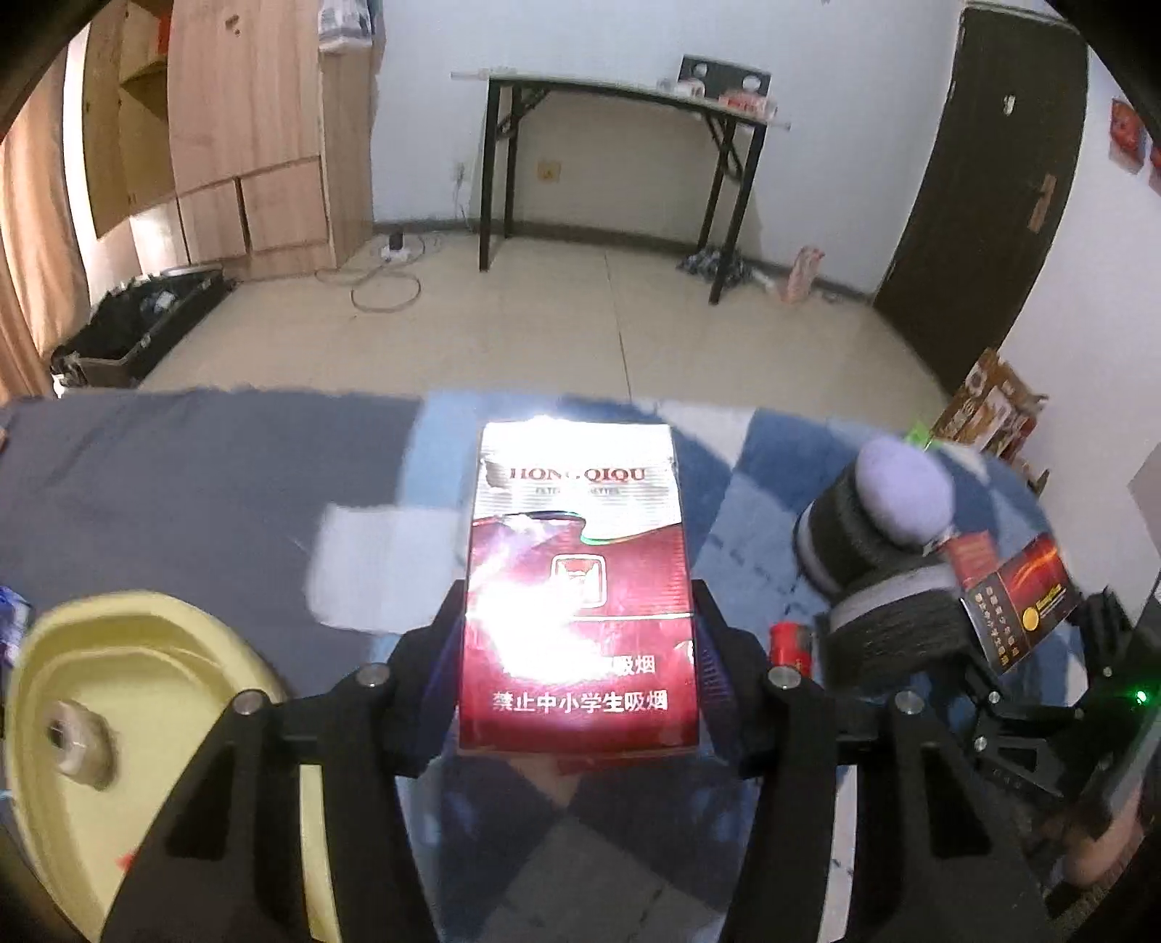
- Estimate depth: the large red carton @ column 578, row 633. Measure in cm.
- Around 9.7 cm.
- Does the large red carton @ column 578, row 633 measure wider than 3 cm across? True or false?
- True.
